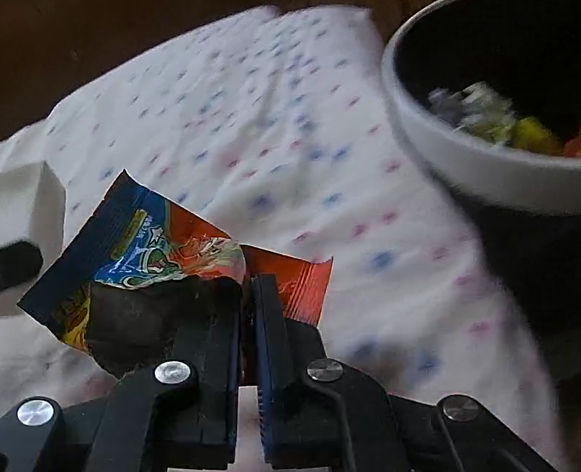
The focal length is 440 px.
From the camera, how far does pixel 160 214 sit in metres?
0.130

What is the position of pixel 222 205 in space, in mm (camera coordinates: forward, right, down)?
(254, -39, -17)

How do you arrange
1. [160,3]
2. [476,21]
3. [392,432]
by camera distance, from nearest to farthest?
[392,432], [476,21], [160,3]

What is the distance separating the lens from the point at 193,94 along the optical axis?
1.177 ft

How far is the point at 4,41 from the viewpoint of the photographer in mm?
1228

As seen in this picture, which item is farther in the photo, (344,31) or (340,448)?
(344,31)

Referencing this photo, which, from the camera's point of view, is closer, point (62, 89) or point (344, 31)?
point (344, 31)

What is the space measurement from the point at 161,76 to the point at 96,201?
16.7cm

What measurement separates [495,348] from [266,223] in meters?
0.137

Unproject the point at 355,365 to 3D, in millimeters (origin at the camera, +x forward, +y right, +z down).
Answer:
(170, 26, 51)

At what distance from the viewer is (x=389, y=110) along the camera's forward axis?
247mm

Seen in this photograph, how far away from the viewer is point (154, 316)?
4.27 inches

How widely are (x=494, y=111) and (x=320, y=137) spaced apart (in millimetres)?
109

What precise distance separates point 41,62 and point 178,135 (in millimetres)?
1405

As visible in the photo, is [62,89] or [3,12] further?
[62,89]

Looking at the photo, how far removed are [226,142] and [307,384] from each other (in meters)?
0.244

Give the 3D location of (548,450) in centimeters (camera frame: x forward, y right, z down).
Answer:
(12.7, 9.4, 8.0)

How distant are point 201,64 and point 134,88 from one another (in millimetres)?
77

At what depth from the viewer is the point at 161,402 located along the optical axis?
0.074 meters

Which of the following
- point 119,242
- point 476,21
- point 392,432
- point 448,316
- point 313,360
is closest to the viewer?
point 392,432

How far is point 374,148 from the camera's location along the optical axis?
0.786 feet

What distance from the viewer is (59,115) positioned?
17.75 inches

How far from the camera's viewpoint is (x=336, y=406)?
77 millimetres
